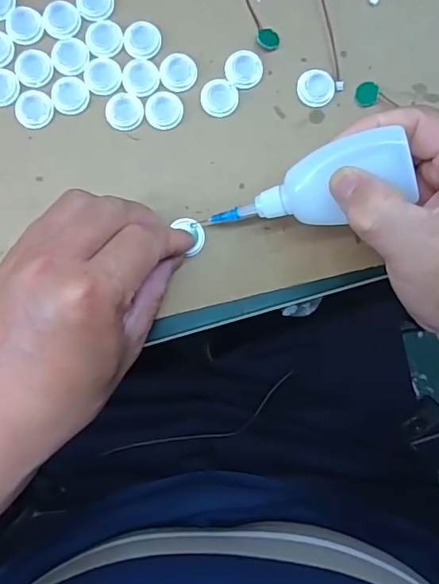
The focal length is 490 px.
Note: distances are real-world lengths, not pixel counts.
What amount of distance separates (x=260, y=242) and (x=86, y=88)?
0.142m

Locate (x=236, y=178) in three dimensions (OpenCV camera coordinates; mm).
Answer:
(10, -71, 304)

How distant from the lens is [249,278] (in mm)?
301

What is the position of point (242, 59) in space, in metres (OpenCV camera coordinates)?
(0.014, -0.143, 0.297)

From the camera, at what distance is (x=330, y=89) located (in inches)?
11.90

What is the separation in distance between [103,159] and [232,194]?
8.2 cm

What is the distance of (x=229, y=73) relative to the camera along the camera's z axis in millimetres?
299

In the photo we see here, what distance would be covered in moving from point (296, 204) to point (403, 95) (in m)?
0.117

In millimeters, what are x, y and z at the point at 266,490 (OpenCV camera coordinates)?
(34, 145, 371)

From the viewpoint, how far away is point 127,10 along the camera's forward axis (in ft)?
0.972

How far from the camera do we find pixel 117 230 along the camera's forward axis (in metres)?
0.244

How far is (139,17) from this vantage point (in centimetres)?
29.7

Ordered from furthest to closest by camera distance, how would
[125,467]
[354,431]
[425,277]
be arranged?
1. [354,431]
2. [125,467]
3. [425,277]

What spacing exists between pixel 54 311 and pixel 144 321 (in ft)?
0.210

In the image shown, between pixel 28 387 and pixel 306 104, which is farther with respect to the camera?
pixel 306 104

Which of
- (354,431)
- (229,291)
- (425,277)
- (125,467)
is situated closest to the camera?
(425,277)

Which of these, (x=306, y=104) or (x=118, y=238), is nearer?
(x=118, y=238)

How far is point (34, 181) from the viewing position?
0.297 metres

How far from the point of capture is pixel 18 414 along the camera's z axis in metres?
0.231

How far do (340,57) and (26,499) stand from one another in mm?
324

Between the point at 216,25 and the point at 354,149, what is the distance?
0.130 metres

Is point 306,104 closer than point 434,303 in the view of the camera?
No

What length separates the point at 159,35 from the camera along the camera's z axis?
0.298 metres
